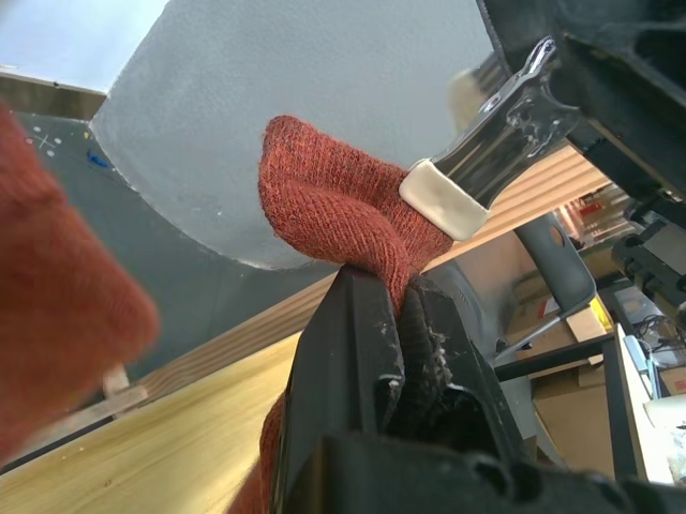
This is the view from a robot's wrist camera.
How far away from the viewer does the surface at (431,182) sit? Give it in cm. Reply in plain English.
The camera is separated from the surface at (431,182) by 10.1 centimetres.
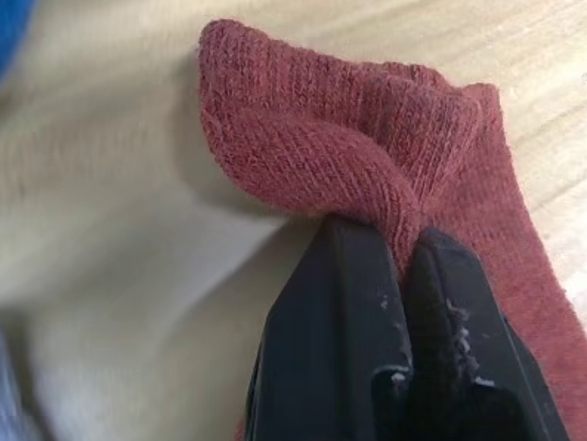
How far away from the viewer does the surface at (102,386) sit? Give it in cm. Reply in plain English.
The camera is separated from the surface at (102,386) by 10.2 centimetres.
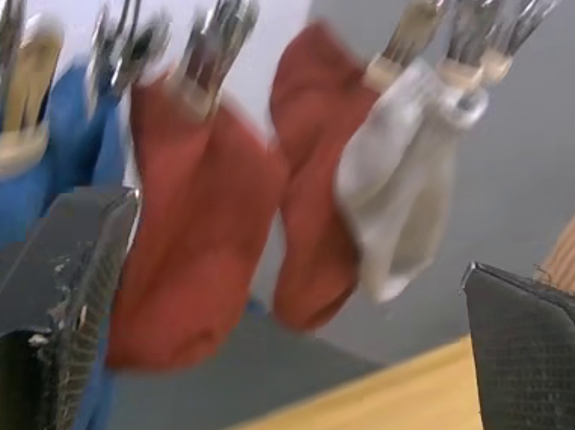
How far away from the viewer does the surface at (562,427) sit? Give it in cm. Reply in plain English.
The camera is separated from the surface at (562,427) by 7.6 centimetres.
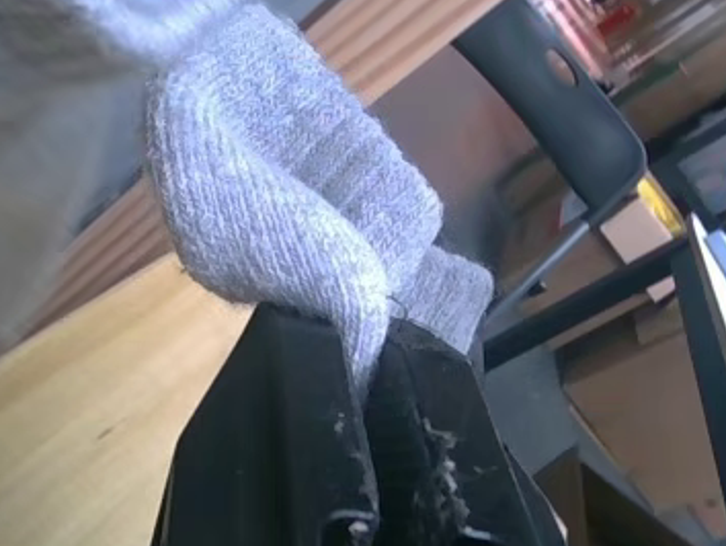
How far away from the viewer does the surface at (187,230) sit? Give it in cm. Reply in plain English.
The camera is separated from the surface at (187,230) by 8.5 centimetres.
